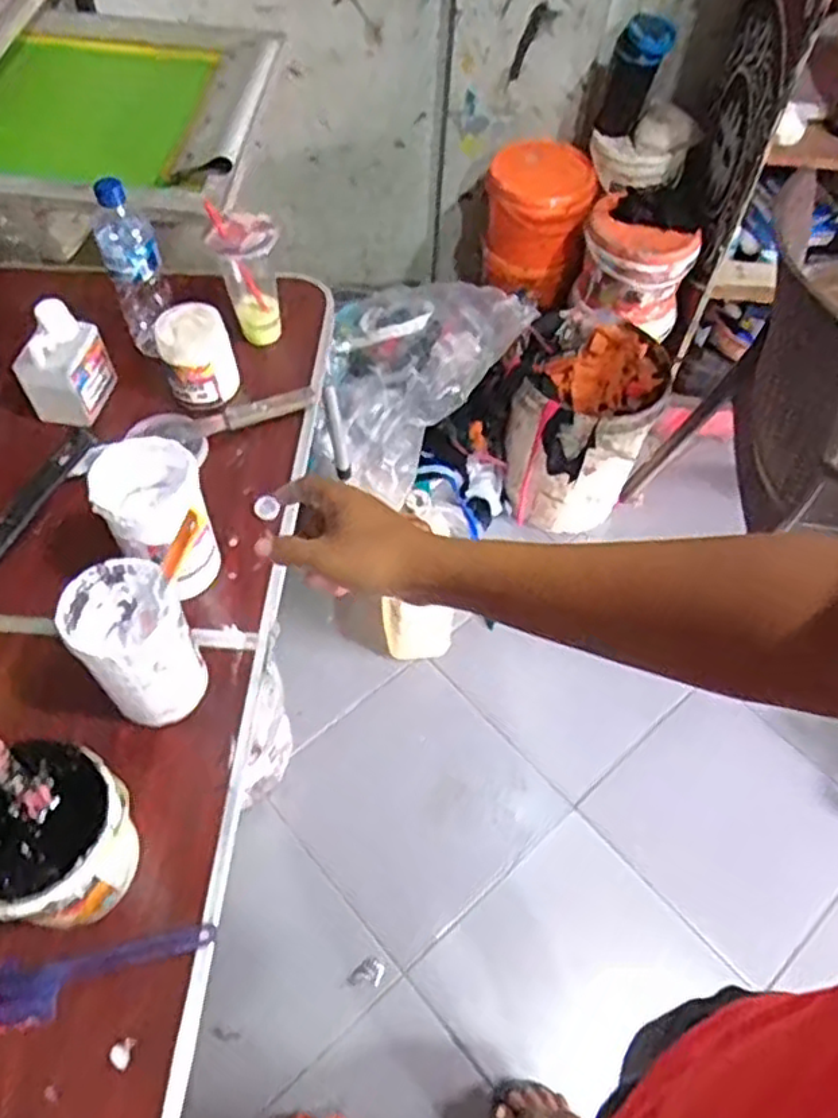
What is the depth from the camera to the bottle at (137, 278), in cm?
100.2
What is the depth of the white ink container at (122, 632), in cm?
74.6
